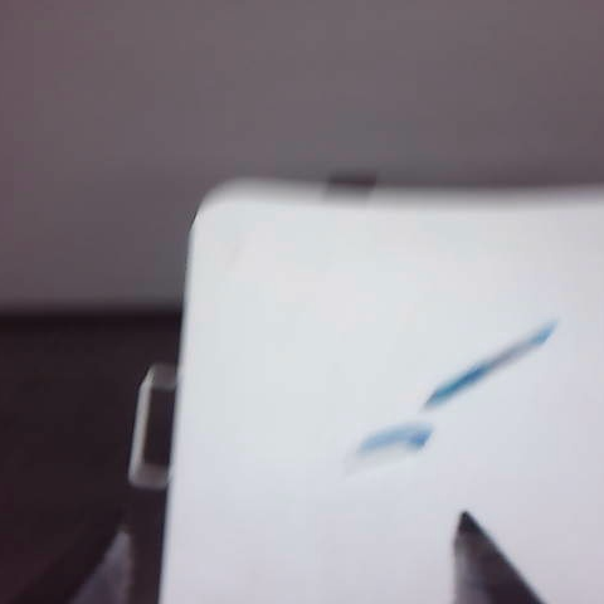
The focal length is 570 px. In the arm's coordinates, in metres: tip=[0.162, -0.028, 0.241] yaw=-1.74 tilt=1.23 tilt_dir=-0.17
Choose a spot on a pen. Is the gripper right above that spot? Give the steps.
Pen: pixel (488, 364)
Spot straight below the gripper: below the image
Gap right in the image ≈ 0.134 m
Gap up in the image ≈ 0.248 m
Image right, in the arm's axes = (cos(yaw), sin(yaw)) = (cos(-1.74), sin(-1.74)) = (-0.168, -0.986)
Image up, in the arm's axes = (-sin(yaw), cos(yaw)) = (0.986, -0.168)
Move = gap right × image right + gap up × image up = 0.134 × (-0.168, -0.986) + 0.248 × (0.986, -0.168) = (0.222, -0.174) m
New position = tip + move = (0.162, -0.028) + (0.222, -0.174) = (0.384, -0.202) m
Length of the move = √(0.222² + (-0.174)²) = 0.282 m
Lined up (within 0.02 m)? 0.282 ≥ 0.02, so no
